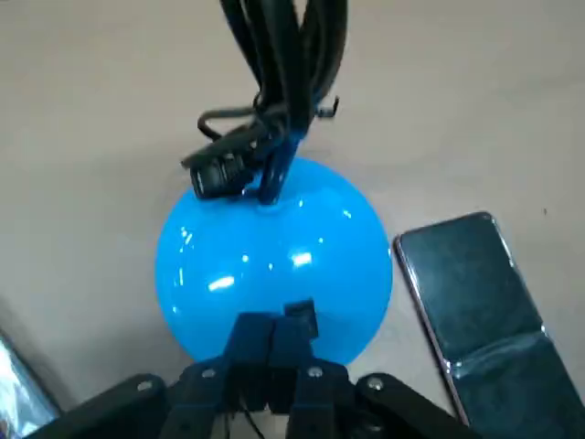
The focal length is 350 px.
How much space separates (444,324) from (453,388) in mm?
36

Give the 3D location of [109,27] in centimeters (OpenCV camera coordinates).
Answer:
(-13.4, -14.0, 25.2)

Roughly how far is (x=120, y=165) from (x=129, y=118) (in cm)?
3.4

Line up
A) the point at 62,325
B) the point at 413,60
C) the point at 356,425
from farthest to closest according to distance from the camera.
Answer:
the point at 413,60 > the point at 62,325 > the point at 356,425

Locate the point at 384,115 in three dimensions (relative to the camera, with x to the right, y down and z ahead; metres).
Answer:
(0.066, -0.080, 0.262)

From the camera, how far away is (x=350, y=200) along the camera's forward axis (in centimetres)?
22.3

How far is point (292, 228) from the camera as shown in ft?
0.69

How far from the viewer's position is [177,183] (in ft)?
0.73

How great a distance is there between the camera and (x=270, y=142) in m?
0.14

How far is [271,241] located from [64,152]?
143 mm

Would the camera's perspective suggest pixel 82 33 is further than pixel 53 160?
Yes

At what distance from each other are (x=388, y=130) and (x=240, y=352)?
0.664 feet

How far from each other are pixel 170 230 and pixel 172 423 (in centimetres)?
14.1

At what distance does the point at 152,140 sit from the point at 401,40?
0.21 metres

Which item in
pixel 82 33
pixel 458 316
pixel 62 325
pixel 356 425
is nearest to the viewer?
pixel 356 425

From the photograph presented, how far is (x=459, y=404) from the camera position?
20.1 cm

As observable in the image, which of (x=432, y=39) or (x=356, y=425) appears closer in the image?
(x=356, y=425)

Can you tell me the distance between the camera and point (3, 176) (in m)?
0.21

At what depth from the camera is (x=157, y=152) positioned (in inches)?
8.97

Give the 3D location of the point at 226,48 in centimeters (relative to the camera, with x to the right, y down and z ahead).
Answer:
(-5.1, -12.9, 26.0)

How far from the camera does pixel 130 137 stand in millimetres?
228

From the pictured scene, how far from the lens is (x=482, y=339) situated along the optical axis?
21.3cm
